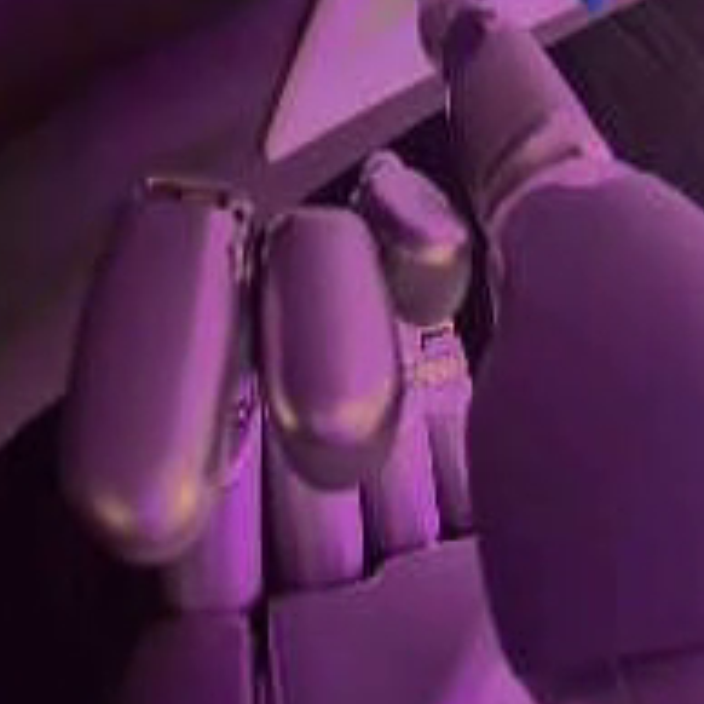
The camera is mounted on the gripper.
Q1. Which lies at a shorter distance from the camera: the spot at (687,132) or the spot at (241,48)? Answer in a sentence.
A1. Of the spot at (687,132) and the spot at (241,48), the camera is closer to the spot at (241,48).

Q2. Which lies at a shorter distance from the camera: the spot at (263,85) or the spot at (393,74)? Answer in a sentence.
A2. Of the spot at (263,85) and the spot at (393,74), the camera is closer to the spot at (263,85).

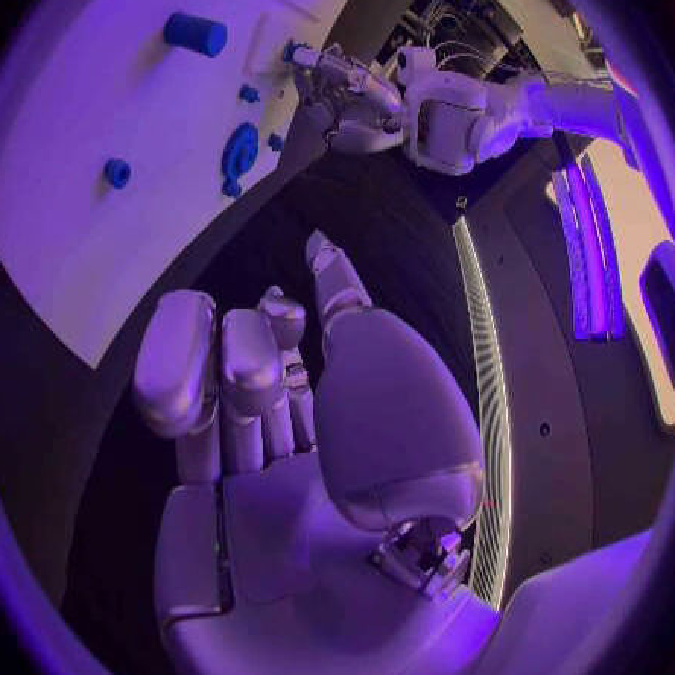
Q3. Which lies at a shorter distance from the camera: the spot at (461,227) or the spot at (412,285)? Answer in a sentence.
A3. Of the spot at (461,227) and the spot at (412,285), the camera is closer to the spot at (412,285).

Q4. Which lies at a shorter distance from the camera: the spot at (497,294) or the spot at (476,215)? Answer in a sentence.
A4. Of the spot at (497,294) and the spot at (476,215), the camera is closer to the spot at (497,294).

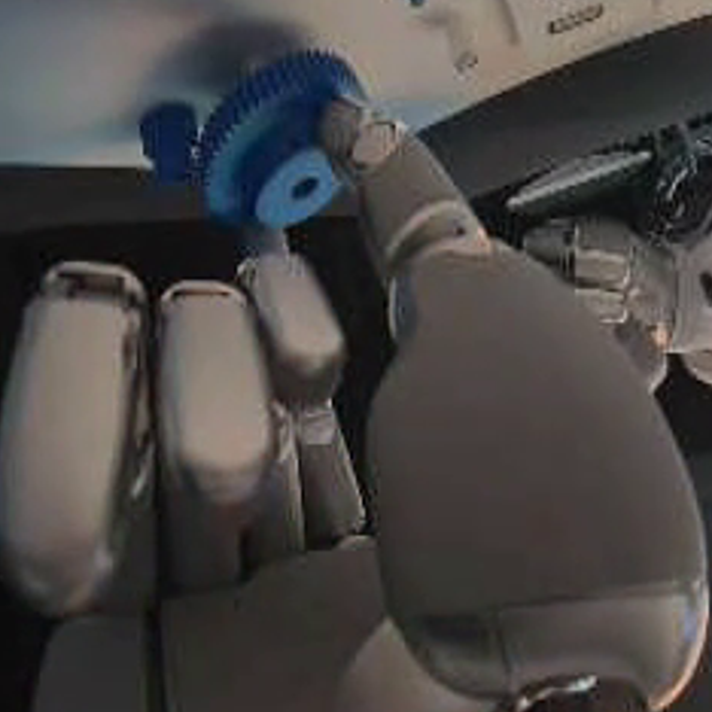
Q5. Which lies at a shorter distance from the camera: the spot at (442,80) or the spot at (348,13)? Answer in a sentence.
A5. Of the spot at (442,80) and the spot at (348,13), the camera is closer to the spot at (348,13).

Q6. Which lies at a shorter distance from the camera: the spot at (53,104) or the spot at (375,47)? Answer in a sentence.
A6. Of the spot at (53,104) and the spot at (375,47), the camera is closer to the spot at (53,104).

